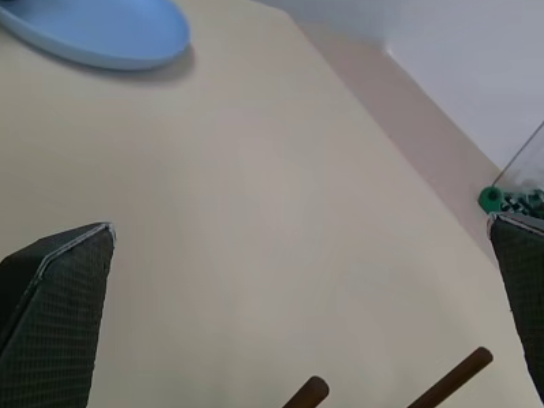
Query: Distance from camera: which is greater, the point at 445,225 or the point at 59,59?
Result: point at 445,225
Query: The point at 473,220 vs the point at 32,363: is the first one nearer the camera? Yes or no?
Result: No
Query: What's the length of the vector from the point at 445,225 to the point at 541,269? I need it in centimetres. Roughly is fine. Leave out the unit.
Result: 45
Query: Tell me the distance from the viewpoint to the point at 518,242. I need it in centimetres. Roughly is fine. Leave out the unit.
Result: 9
